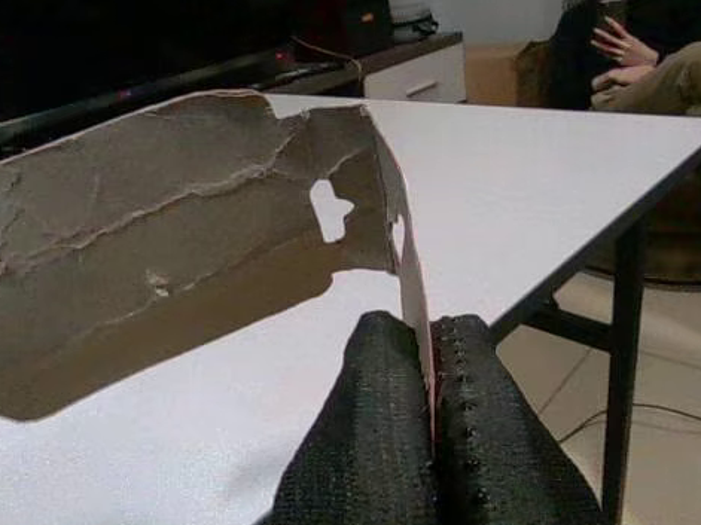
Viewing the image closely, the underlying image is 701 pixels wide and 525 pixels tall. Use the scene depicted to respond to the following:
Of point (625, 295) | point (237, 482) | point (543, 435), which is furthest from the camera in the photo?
point (625, 295)

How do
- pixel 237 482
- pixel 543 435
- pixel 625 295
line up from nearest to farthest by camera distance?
pixel 543 435 → pixel 237 482 → pixel 625 295

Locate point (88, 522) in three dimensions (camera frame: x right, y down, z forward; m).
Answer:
(-0.111, 0.110, 0.255)

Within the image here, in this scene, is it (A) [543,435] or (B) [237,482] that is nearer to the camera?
(A) [543,435]

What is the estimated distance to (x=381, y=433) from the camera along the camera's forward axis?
0.07m

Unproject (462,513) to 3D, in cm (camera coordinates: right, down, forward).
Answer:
(1.1, 2.6, 6.0)

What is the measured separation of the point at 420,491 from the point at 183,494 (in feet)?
0.75

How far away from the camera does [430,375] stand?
0.259 feet

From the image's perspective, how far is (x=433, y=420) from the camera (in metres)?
0.07

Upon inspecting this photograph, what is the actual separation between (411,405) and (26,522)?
0.26m

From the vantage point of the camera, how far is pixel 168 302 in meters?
0.16

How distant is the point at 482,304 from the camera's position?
35.6 centimetres

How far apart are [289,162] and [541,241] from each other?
320 millimetres

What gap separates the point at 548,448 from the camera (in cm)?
6.5

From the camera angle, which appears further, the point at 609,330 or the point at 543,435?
the point at 609,330

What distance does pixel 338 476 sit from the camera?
60 millimetres

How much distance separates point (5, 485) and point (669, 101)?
52.71 inches

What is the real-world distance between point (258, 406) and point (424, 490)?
0.834 ft

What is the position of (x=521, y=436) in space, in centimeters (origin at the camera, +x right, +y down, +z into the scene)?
(1.9, 1.9, 6.5)

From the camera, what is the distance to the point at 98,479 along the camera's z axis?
0.28 m

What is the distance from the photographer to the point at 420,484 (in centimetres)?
6.0

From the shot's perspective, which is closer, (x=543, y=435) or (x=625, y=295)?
(x=543, y=435)
